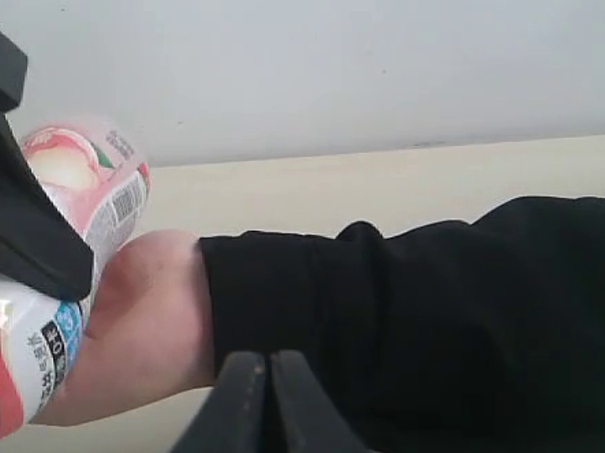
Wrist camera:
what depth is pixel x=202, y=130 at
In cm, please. 70.7 cm.
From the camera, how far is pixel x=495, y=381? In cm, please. 26.9 cm.
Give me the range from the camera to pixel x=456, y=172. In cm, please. 63.4 cm.
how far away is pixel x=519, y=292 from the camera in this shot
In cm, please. 27.5 cm.
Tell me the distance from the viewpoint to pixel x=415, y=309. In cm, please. 27.2 cm.
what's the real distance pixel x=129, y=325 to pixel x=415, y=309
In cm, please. 11.5 cm.
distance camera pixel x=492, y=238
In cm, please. 29.1 cm.
